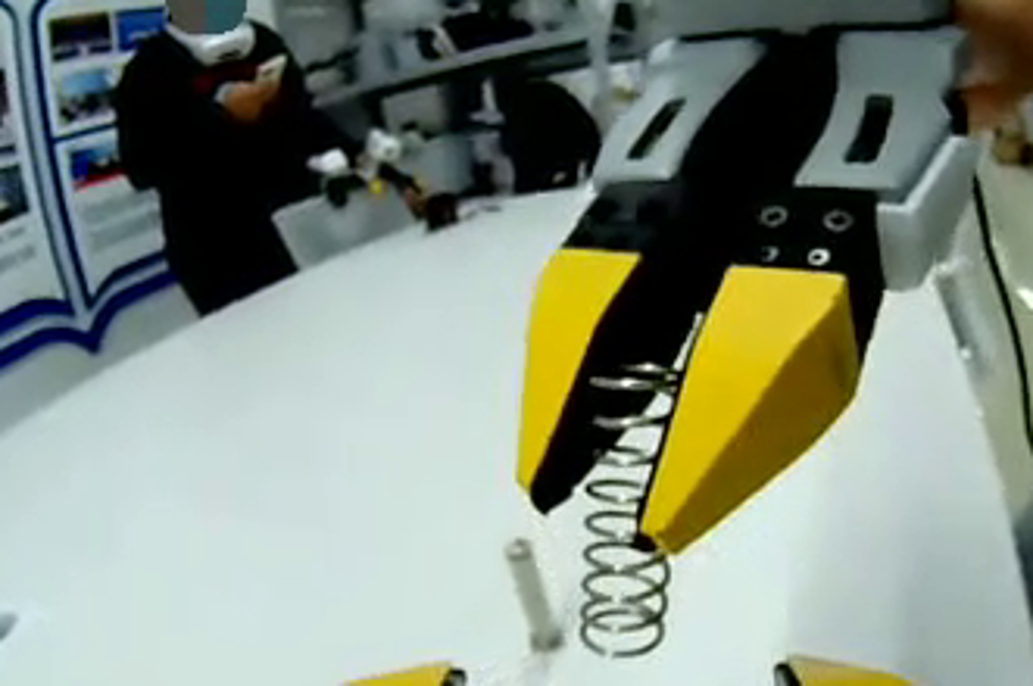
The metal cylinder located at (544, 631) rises 2.1 inches from the table.
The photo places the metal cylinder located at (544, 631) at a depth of 10.9 inches.
